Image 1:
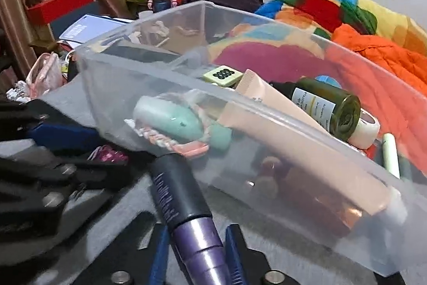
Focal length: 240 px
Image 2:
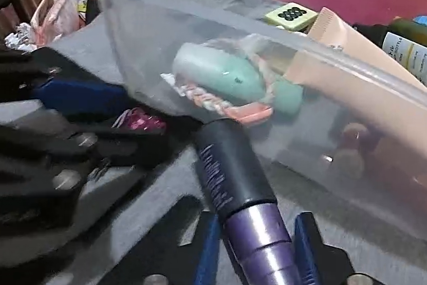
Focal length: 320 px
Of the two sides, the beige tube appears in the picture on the right.
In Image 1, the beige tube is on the right.
